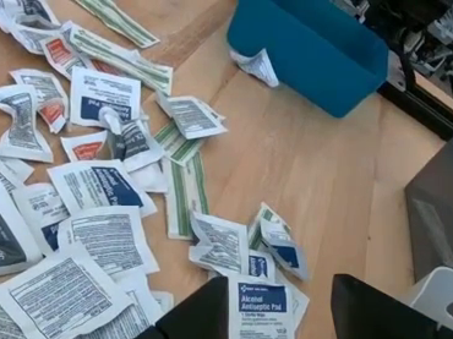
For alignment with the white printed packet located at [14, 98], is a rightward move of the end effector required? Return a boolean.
False

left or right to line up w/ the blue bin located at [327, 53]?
Right

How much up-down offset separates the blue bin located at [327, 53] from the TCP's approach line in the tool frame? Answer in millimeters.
77 mm up

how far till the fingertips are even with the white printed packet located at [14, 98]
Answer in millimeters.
177 mm

